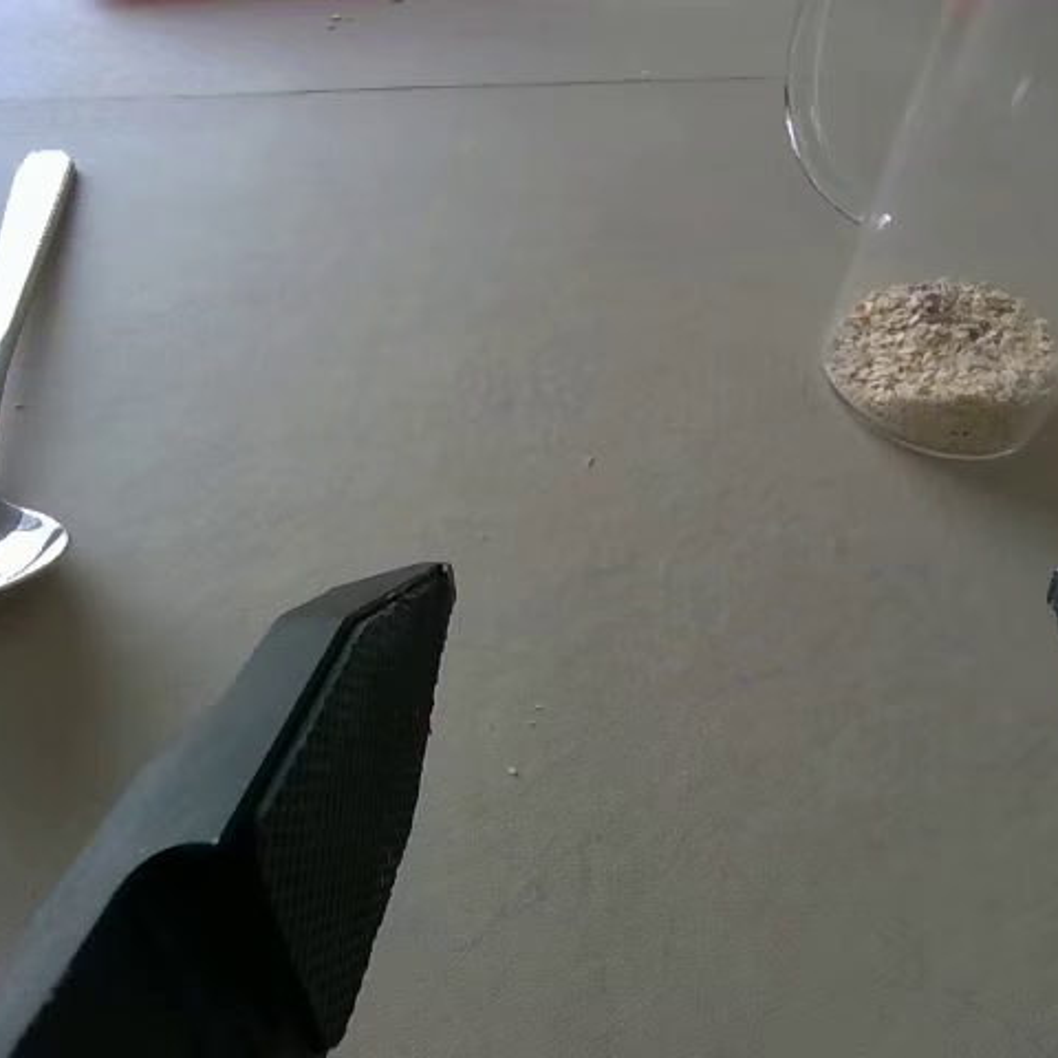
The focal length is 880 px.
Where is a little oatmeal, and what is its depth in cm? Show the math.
Location: (940, 360)
Opposite edges: (830, 337), (1054, 393)
Size in the image = sqrt((1054 - 830)^2 + (393 - 337)^2) = 231 px
Actual size ≈ 5.9 cm
Depth = focal length * actual size / size in the image = 880 * 5.9 / 231 = 22.5 cm
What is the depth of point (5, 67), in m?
0.262
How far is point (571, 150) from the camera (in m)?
0.272
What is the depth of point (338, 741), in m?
0.069
